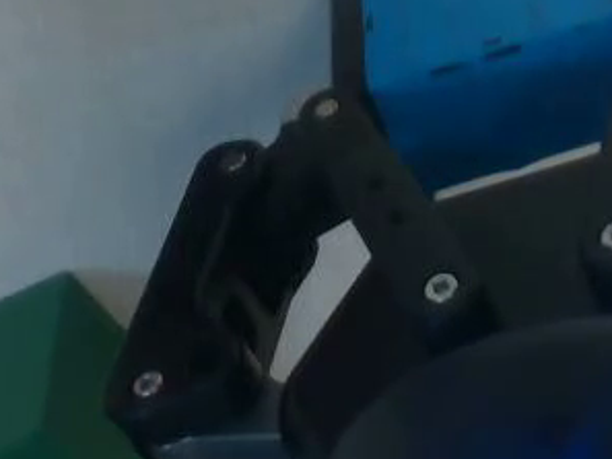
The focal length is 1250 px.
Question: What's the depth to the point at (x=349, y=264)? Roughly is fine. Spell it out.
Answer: Three hundred fifteen millimetres

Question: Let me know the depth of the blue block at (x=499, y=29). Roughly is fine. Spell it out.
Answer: Two hundred nineteen millimetres

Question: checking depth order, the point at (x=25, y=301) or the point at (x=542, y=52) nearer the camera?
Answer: The point at (x=542, y=52)

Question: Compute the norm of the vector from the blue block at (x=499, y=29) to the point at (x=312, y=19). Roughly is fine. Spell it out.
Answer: Fifty-nine millimetres

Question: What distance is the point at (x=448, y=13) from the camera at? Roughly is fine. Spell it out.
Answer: Two hundred twenty-nine millimetres

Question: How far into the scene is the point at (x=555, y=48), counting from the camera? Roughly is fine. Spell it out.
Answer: Two hundred fifteen millimetres

